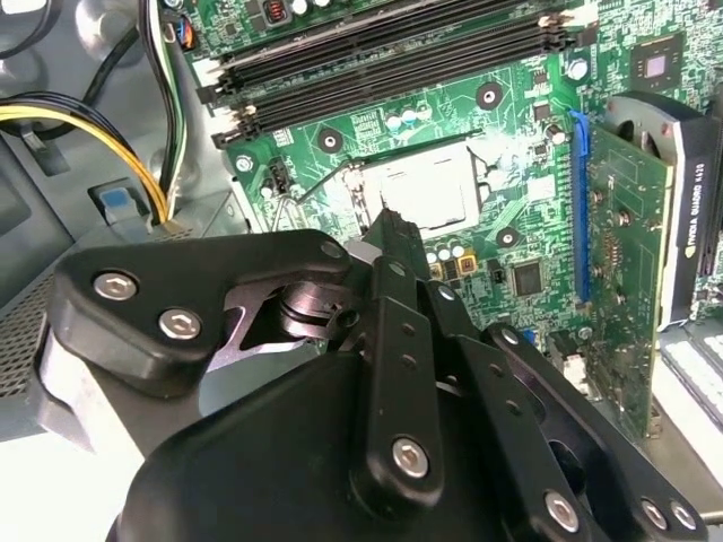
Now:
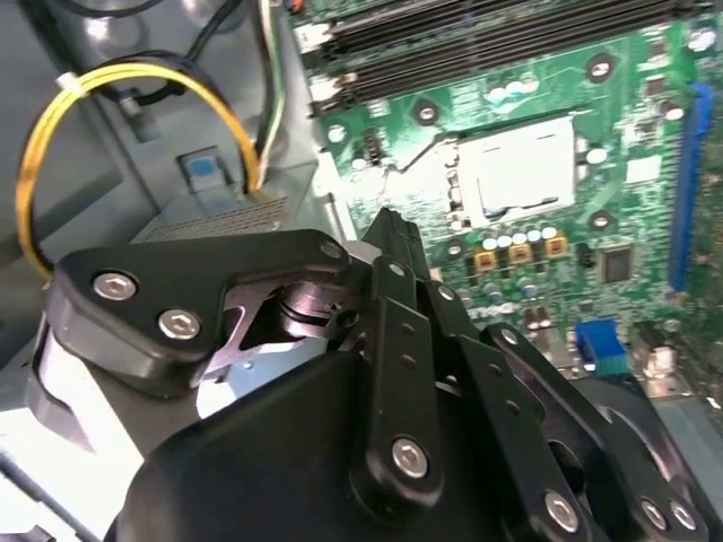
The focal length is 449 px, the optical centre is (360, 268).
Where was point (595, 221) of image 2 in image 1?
[503, 238]
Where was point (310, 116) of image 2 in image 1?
[216, 148]
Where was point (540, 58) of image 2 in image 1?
[432, 87]
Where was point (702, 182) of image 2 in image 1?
[590, 200]
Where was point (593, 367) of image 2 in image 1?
hidden
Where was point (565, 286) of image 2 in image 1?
[482, 300]
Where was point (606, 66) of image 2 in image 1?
[494, 93]
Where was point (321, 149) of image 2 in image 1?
[232, 178]
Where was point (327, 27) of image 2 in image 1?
[217, 64]
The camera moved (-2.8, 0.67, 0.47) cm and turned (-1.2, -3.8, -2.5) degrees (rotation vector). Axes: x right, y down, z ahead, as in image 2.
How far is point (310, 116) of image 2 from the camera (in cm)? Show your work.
Match in image 1: (216, 148)
Lens distortion: small
Corrected for the turn = (216, 148) rotated by (1.2, 3.8, 2.5) degrees = (253, 135)
Shift in x = 253 - 310 = -57 px
Pixels from centre = 253 - 360 = -107 px
Depth = (focal length × move right - pixels from centre × move ahead) / shift = (449 × (-2.8) - (-107) × 0.47) / (-57) = (-1257.2 - (-50.29)) / (-57) = -1206.91 / (-57) = 21.2 cm
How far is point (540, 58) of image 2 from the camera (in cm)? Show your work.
Match in image 1: (432, 87)
Lens distortion: small
Corrected for the turn = (432, 87) rotated by (1.2, 3.8, 2.5) degrees = (472, 77)
Shift in x = 472 - 540 = -68 px
Pixels from centre = 472 - 360 = 112 px
Depth = (focal length × move right - pixels from centre × move ahead) / shift = (449 × (-2.8) - 112 × 0.47) / (-68) = (-1257.2 - 52.64) / (-68) = -1309.84 / (-68) = 19.3 cm
